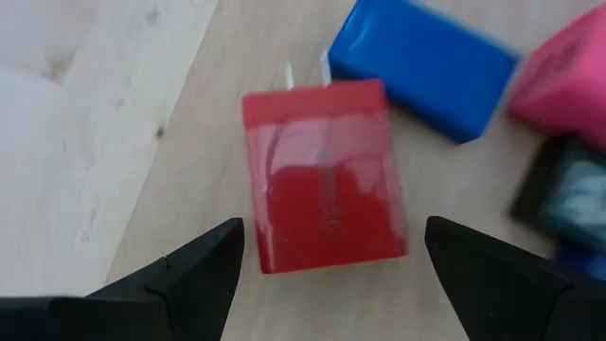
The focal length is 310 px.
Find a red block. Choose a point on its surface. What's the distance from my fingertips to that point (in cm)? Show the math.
Where the fingertips would meet: pixel (333, 227), depth ≈ 11.0 cm
Red block: pixel (327, 170), depth ≈ 9.8 cm
Forward = object depth - fingertip depth = 9.8 - 11.0 = -1.2 cm
Right of the fingertips ≈ -0.3 cm
Down from the fingertips ≈ -2.0 cm
Distance = sqrt(forward^2 + right^2 + down^2) = sqrt((-1.2)^2 + (-0.3)^2 + (-2.0)^2) = 2.4 cm
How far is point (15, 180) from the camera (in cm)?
12.1
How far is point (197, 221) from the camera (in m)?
0.121
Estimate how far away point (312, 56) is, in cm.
13.0
